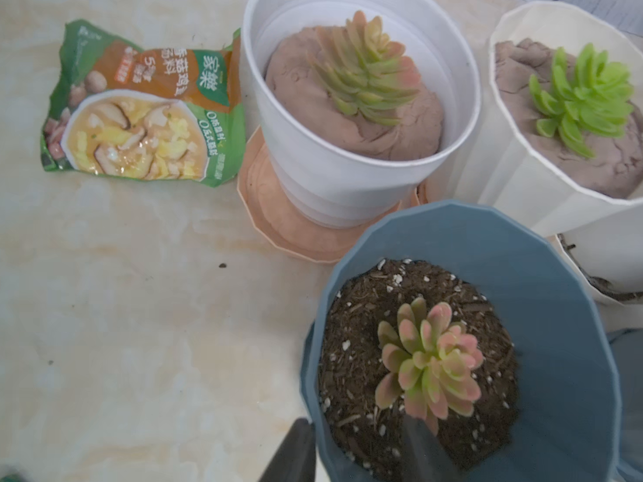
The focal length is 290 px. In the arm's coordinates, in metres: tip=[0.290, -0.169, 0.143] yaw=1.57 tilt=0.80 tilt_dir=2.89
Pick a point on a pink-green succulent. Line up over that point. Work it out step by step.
Pink-green succulent: at (430, 363)
Where the gripper would land: (325, 403)
Offset right in the image ≈ 0.052 m
Offset up in the image ≈ 0.018 m
Image right, in the arm's axes = (cos(yaw), sin(yaw)) = (cos(1.57), sin(1.57)) = (0.001, 1.000)
Image up, in the arm's axes = (-sin(yaw), cos(yaw)) = (-1.000, 0.001)
Move = offset right × image right + offset up × image up = 0.052 × (0.001, 1.000) + 0.018 × (-1.000, 0.001) = (-0.018, 0.052) m
Goal = tip + move = (0.290, -0.169) + (-0.018, 0.052) = (0.272, -0.117) m
Distance to move = √((-0.018)² + 0.052²) = 0.055 m
Lined up before moving (within 0.02 m)? 0.055 ≥ 0.02, so no
